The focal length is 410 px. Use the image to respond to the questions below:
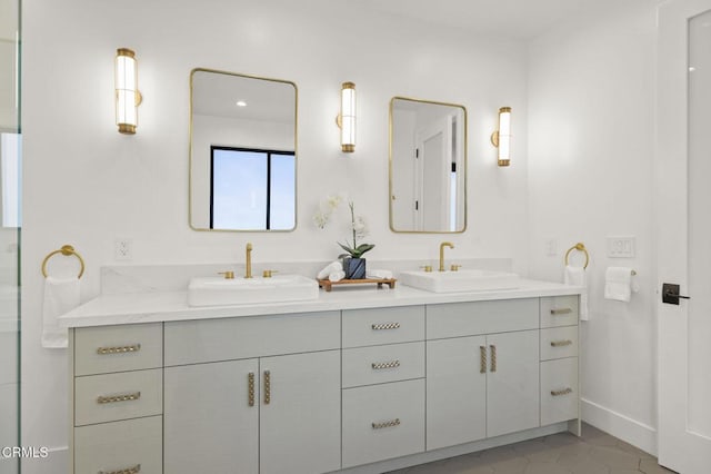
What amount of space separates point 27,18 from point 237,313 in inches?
68.7

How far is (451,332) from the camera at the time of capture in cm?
209

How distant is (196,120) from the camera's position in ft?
7.25

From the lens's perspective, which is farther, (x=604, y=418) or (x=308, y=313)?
(x=604, y=418)

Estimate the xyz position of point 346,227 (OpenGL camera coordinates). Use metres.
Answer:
(-0.06, 0.06, -2.52)

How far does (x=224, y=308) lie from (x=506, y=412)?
158 cm

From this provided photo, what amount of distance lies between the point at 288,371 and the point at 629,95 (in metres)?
2.37

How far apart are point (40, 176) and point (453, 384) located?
2.26 m

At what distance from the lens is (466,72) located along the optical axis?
2.84 meters

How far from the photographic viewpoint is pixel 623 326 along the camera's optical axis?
2.37 meters

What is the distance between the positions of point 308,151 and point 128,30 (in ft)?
3.56

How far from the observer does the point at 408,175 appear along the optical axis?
2633 mm

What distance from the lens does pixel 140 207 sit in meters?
2.12

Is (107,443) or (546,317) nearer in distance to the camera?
(107,443)

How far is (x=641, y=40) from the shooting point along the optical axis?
2.27 metres

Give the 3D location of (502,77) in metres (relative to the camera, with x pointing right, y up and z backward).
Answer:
(1.05, 1.14, -2.95)

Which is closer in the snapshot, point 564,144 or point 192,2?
point 192,2

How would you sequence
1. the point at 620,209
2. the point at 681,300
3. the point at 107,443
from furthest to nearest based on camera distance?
the point at 620,209 > the point at 681,300 > the point at 107,443

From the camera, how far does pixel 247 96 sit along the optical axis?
2.30 metres

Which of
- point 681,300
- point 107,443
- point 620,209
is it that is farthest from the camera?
point 620,209

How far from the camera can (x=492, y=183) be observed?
2912 millimetres

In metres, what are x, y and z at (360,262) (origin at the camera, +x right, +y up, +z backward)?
(0.03, -0.14, -2.32)

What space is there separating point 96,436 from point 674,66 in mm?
3012
